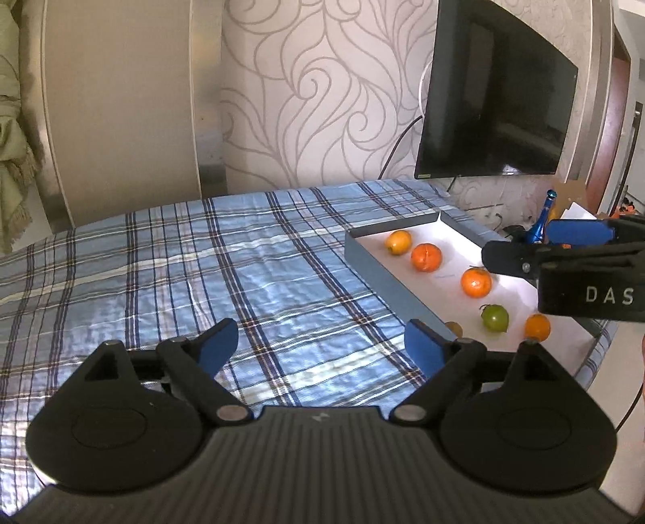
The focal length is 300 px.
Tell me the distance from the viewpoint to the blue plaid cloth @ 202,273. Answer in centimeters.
about 34.5cm
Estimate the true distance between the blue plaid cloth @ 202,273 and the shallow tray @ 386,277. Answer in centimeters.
about 21.4cm
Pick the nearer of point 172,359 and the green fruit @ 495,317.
point 172,359
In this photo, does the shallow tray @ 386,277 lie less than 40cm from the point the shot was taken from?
yes
